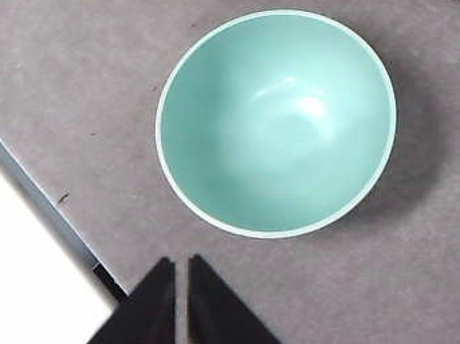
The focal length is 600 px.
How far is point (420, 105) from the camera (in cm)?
33.5
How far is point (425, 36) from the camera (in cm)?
34.5
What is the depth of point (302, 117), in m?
0.353
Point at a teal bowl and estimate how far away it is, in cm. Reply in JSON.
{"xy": [275, 125], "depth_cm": 35.7}
